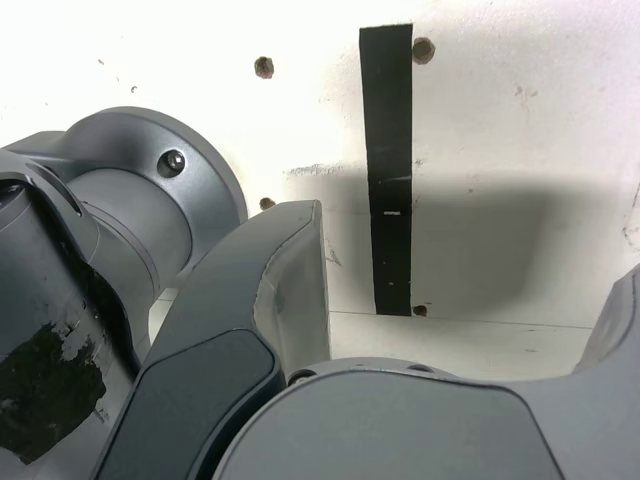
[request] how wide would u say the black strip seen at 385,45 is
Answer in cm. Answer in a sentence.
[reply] A grasp on the black strip seen at 385,45 requires a jaw opening of about 1.9 centimeters.
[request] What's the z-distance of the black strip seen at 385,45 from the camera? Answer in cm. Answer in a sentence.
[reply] The black strip seen at 385,45 appears at a camera distance of 14.9 centimeters.
